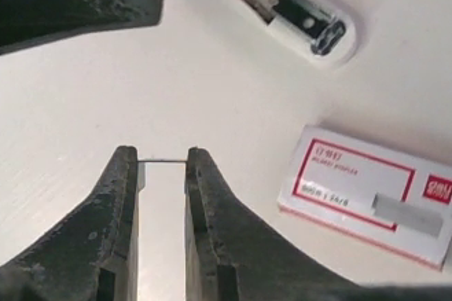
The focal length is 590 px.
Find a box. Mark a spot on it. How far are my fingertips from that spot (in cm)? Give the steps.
Where the fingertips would meet: pixel (163, 160), depth ≈ 14.9 cm
Box: pixel (378, 194), depth ≈ 23.2 cm
Forward = object depth - fingertip depth = 23.2 - 14.9 = 8.3 cm
Right of the fingertips ≈ 8.3 cm
Down from the fingertips ≈ 2.3 cm
Total distance = √(forward² + right² + down²) = √(8.3² + 8.3² + 2.3²) = 12.0 cm
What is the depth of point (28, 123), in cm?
33.2
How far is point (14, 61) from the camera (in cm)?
34.8
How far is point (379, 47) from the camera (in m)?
0.265
